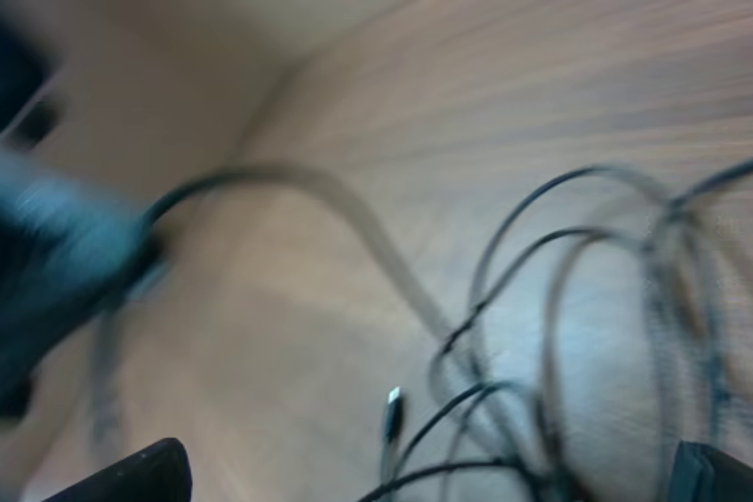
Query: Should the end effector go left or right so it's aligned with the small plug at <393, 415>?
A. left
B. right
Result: A
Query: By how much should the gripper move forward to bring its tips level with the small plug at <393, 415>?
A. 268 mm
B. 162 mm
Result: B
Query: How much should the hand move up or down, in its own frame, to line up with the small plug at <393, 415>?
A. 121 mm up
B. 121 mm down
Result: B
